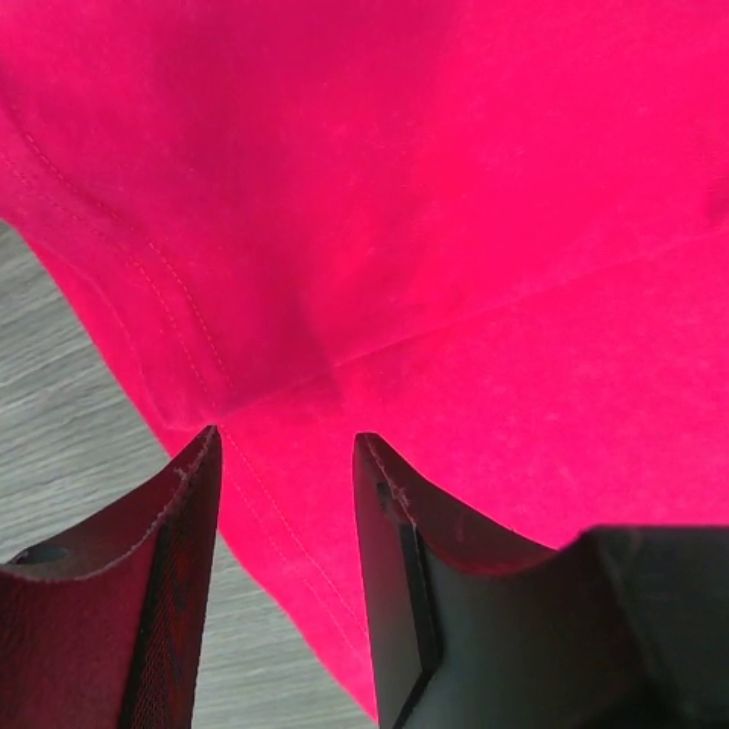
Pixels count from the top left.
Query: With a tolerance of 4 cm, is the gripper pointed at the red cloth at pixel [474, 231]?
a. No
b. Yes
Result: a.
Query: How far does the TCP still need to travel forward to reach the level of the red cloth?
a. 3.0 cm
b. 1.4 cm
Result: a.
